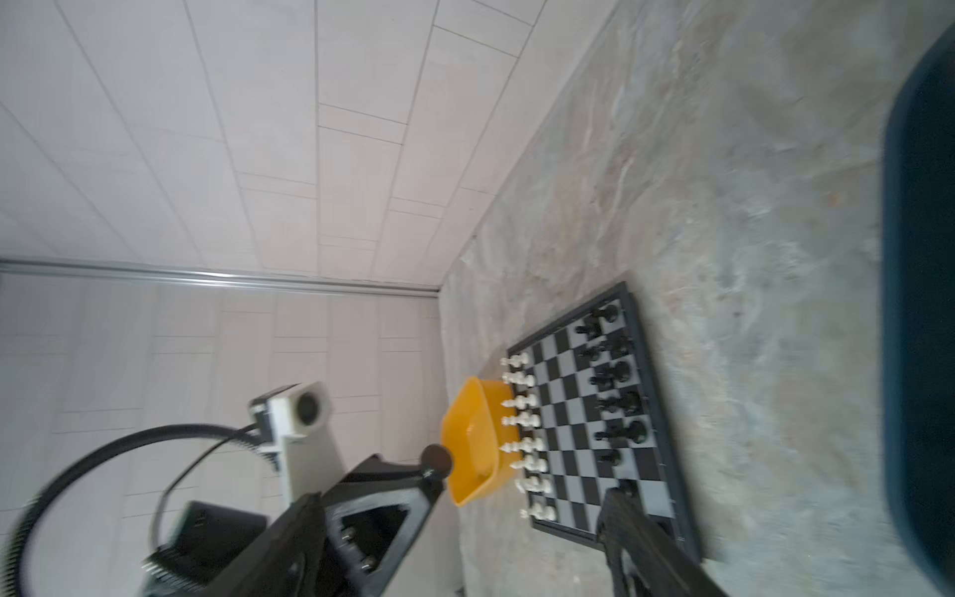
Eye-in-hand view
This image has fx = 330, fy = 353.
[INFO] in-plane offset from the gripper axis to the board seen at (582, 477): right 14.6 centimeters / down 24.1 centimeters
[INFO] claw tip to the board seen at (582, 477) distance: 35.2 centimeters
